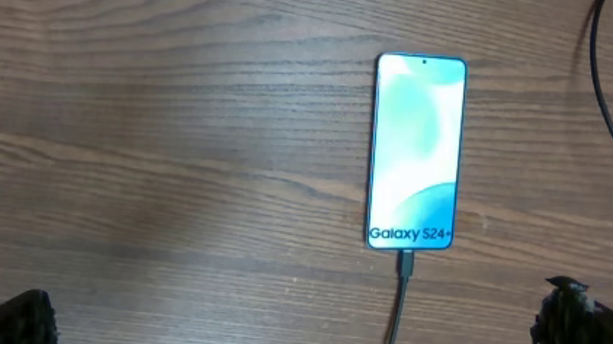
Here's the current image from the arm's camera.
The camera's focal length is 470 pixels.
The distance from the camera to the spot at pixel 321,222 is 38 cm.
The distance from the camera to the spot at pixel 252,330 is 38 cm.
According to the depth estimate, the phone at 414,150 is 38 cm from the camera.
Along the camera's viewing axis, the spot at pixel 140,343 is 36 cm out.
